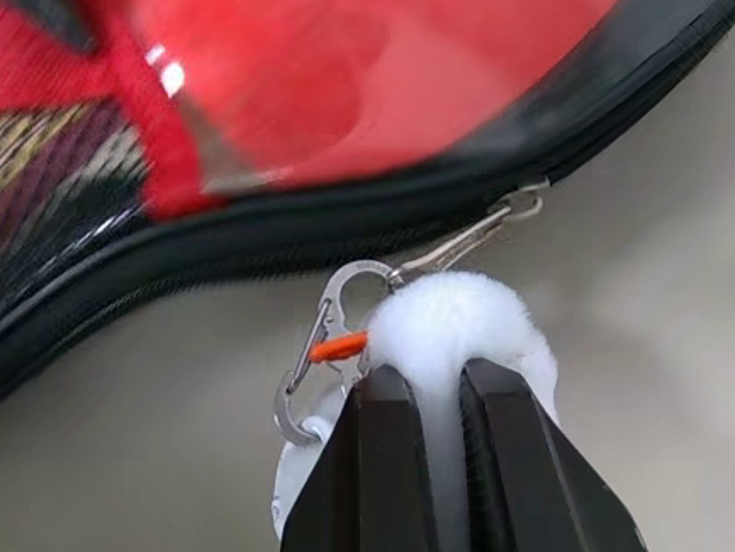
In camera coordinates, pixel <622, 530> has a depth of 6 centimetres.
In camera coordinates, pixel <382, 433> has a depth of 7 centimetres.
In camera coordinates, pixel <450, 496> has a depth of 8 centimetres.
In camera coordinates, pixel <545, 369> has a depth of 10 centimetres.
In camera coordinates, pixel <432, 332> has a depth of 9 centimetres.
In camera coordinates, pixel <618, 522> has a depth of 7 centimetres.
